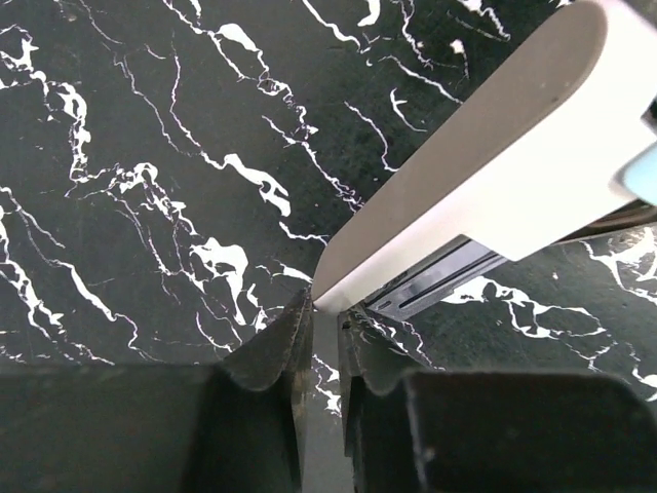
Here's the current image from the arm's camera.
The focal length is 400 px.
> Estimate depth: the surface at (83, 148).
a: 266 millimetres
b: 607 millimetres
c: 402 millimetres
a
> Work out how far the surface at (222, 188) is from the camera's viewpoint.
a: 857 millimetres
b: 455 millimetres
c: 241 millimetres
d: 1616 millimetres
c
> Say how far the surface at (604, 267) is from the surface at (591, 347).
a: 224 millimetres
b: 126 millimetres
c: 40 millimetres
d: 71 millimetres
c
> Camera distance of the surface at (537, 296)?
a: 200 millimetres
b: 105 millimetres
a
> How far does the surface at (604, 267) lie from the point of view of this shot?
a: 313 millimetres
b: 190 millimetres
b
> Where along the depth axis is the surface at (373, 73), counting from the camera?
a: 1044 millimetres
b: 611 millimetres
c: 358 millimetres
d: 209 millimetres
d
> Tell me the distance from the viewpoint to the surface at (591, 347).
a: 417 millimetres
b: 888 millimetres
c: 196 millimetres
d: 92 millimetres
c
> What is the distance between the camera and the surface at (565, 299)?
a: 197 millimetres
b: 70 millimetres
c: 329 millimetres
d: 117 millimetres
a
